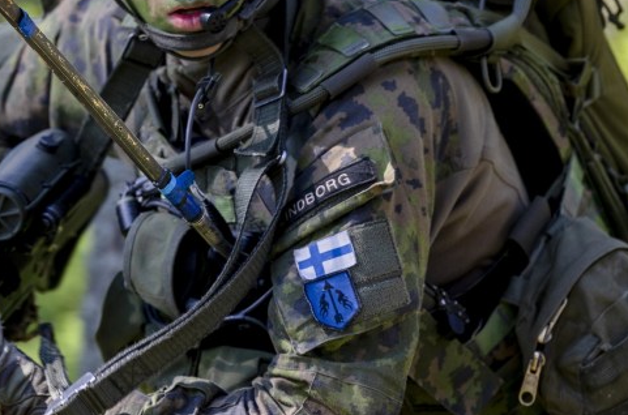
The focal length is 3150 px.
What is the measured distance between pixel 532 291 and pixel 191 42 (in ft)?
2.66

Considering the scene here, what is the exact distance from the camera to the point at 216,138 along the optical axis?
6078mm

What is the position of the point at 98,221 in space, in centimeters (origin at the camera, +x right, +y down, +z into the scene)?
(-64, 4, 942)

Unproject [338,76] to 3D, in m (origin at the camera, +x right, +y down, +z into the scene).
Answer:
(0.05, -0.24, 5.72)

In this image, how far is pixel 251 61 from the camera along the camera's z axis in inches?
238

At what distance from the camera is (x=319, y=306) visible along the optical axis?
5.55 meters

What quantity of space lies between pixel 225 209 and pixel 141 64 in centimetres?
62

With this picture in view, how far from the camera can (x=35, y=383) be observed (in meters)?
5.75

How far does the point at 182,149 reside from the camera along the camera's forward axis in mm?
6302

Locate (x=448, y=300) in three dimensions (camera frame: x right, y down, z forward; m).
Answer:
(0.26, 0.18, 6.02)

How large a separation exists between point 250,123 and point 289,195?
371mm

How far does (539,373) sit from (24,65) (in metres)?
1.65

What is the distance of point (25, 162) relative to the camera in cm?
656

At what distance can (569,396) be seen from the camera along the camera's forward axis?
6.01 m

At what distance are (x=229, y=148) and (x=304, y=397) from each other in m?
0.61

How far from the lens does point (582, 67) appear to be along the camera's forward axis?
668cm

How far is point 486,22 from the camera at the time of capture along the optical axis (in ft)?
20.6

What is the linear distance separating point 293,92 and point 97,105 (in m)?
0.41
